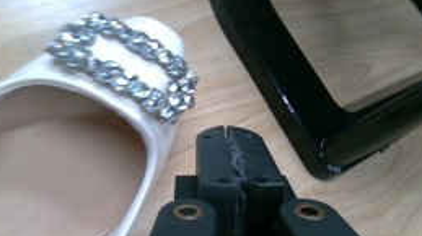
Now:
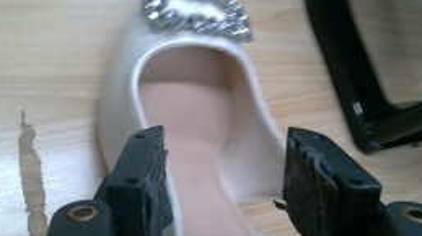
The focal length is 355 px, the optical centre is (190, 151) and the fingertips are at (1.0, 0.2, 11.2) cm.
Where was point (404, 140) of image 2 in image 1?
[369, 154]
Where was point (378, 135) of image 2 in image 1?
[335, 157]
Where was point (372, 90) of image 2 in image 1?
[315, 99]
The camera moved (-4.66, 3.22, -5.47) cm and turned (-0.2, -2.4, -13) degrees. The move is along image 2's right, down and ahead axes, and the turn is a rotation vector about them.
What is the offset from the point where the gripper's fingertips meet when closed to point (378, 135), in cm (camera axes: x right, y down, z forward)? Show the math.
In image 1: (335, 157)
Lens distortion: small
With the camera's turn undone = (335, 157) rotated by (0.2, 2.4, 13) degrees = (347, 191)
Shift in y = 191 - 135 = 56 px
Pixels from centre = 191 - 151 = 40 px
Depth = (focal length * move down - pixels from centre * move ahead) / shift = (355 * 3.22 - 40 * (-5.47)) / 56 = (1143.1 - (-218.8)) / 56 = 1361.9 / 56 = 24.3 cm
Right of the camera = (x - centre x) * depth / focal length = (378 - 190) * 24.3 / 355 = 12.9 cm
Down from the camera = (y - centre y) * depth / focal length = (135 - 151) * 24.3 / 355 = -1.1 cm
Offset = (right, down, depth) - fingertips = (12.9, -1.1, 24.3) - (1.0, 0.2, 11.2) = (11.9, -1.3, 13.1) cm
Is that point where the fingertips would close? no
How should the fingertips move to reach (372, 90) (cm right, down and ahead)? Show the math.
In image 1: (315, 99)
Lens distortion: small
With the camera's turn undone = (315, 99) rotated by (0.2, 2.4, 13) degrees = (341, 129)
Shift in y = 129 - 90 = 39 px
Pixels from centre = 129 - 151 = -22 px
Depth = (focal length * move down - pixels from centre * move ahead) / shift = (355 * 3.22 - (-22) * (-5.47)) / 39 = (1143.1 - 120.34) / 39 = 1022.76 / 39 = 26.2 cm
Right of the camera = (x - centre x) * depth / focal length = (372 - 190) * 26.2 / 355 = 13.4 cm
Down from the camera = (y - centre y) * depth / focal length = (90 - 151) * 26.2 / 355 = -4.5 cm
Offset = (right, down, depth) - fingertips = (13.4, -4.5, 26.2) - (1.0, 0.2, 11.2) = (12.4, -4.7, 15.0) cm
Is that point where the fingertips would close? no
